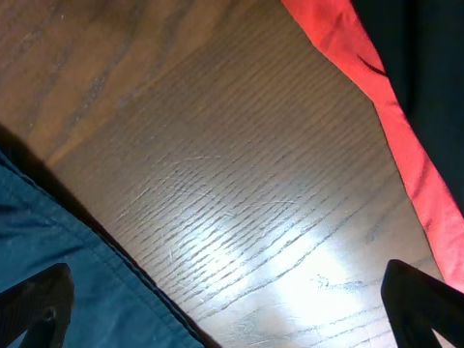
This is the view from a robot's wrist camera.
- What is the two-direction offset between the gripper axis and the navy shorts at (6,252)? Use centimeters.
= left: 16.4, down: 7.9
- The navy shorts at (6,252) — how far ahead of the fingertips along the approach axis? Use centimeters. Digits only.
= 11.2
